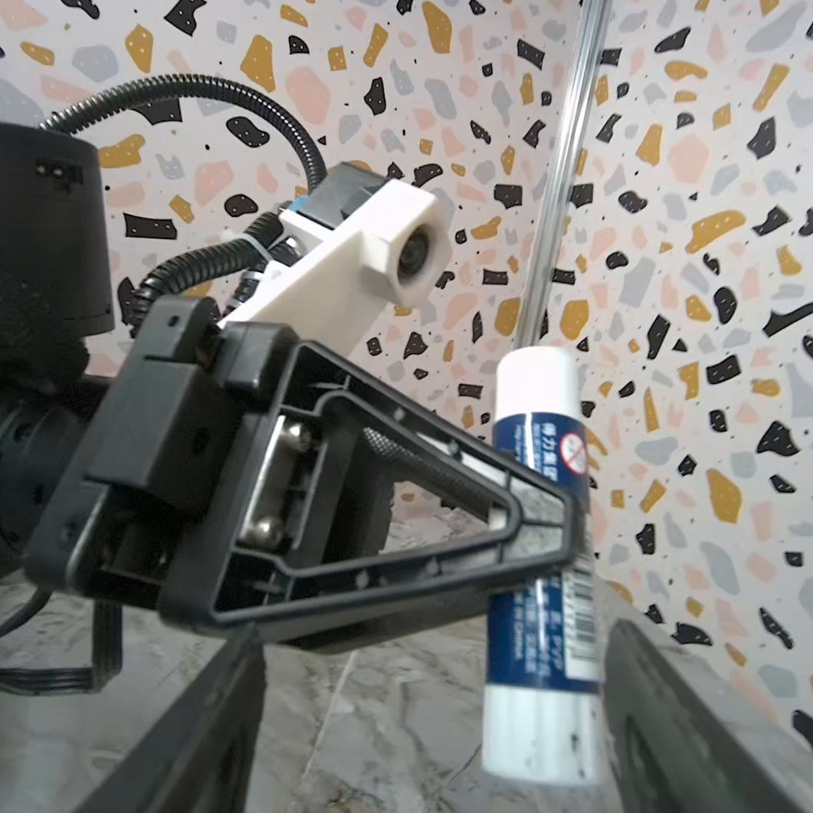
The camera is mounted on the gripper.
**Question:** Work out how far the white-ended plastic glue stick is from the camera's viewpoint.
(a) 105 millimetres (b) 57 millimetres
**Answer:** a

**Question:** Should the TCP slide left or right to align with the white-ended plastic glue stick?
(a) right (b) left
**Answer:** a

